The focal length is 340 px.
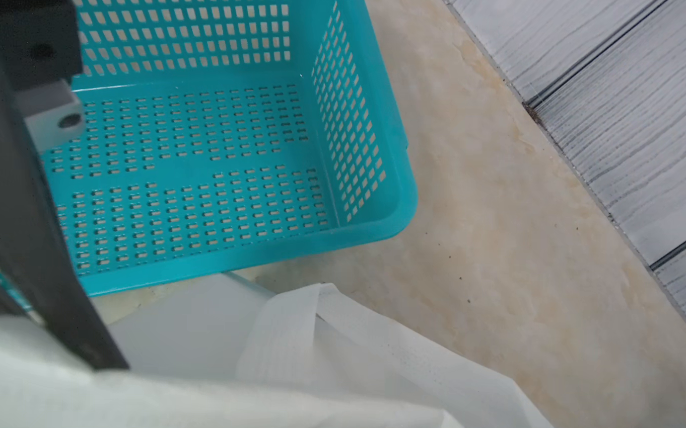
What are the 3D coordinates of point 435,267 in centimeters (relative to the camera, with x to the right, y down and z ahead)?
(9.4, 5.3, 33.5)

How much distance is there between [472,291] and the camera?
0.331 meters

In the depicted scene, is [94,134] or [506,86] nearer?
[94,134]

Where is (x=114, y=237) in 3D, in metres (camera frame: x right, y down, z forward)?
(-0.203, 0.021, 0.303)

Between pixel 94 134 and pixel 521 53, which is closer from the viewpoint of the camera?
pixel 94 134

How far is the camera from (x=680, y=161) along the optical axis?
0.331 metres

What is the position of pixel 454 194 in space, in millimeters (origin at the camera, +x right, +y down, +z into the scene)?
(121, -17, 372)

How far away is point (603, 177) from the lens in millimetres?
381

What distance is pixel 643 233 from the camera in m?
0.362

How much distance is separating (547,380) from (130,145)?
1.490 feet

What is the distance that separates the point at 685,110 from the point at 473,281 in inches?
9.39

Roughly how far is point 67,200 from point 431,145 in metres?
0.360

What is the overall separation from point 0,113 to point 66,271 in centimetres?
3.0

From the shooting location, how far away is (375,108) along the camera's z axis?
26.3 cm

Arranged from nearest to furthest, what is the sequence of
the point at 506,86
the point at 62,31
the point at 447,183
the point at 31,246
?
the point at 31,246 < the point at 62,31 < the point at 447,183 < the point at 506,86

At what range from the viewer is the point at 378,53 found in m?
0.279

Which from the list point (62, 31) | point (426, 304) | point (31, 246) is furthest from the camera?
point (426, 304)

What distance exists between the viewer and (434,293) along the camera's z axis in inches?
12.78

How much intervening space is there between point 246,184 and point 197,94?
0.109 metres

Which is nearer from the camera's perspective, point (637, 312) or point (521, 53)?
point (637, 312)

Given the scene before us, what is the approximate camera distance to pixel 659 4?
319 mm

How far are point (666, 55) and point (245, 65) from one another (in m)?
0.397

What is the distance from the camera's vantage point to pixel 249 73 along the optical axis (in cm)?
38.4
